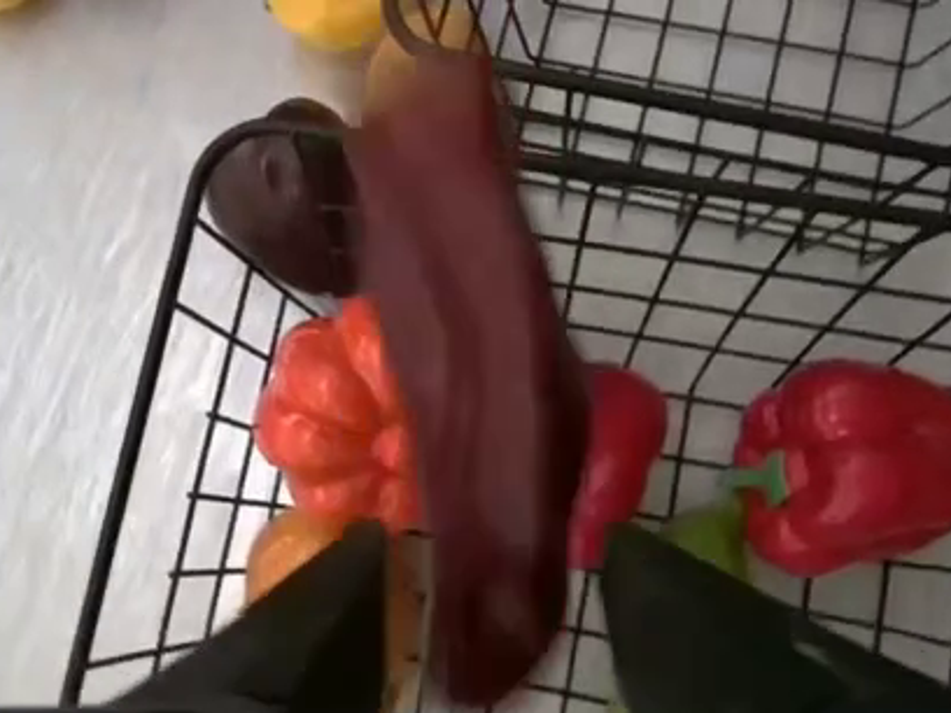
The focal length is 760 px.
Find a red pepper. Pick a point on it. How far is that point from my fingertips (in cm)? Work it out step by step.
Where the fingertips would meet: at (494, 558), depth ≈ 11.0 cm
Red pepper: at (865, 474), depth ≈ 23.7 cm
Ahead = object depth - fingertip depth = 23.7 - 11.0 = 12.7 cm
Right of the fingertips ≈ 12.9 cm
Down from the fingertips ≈ -0.4 cm
Total distance = sqrt(ahead^2 + right^2 + down^2) = sqrt(12.7^2 + 12.9^2 + (-0.4)^2) = 18.1 cm
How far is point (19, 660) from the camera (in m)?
0.34
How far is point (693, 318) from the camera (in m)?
0.33
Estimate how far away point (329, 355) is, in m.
0.23
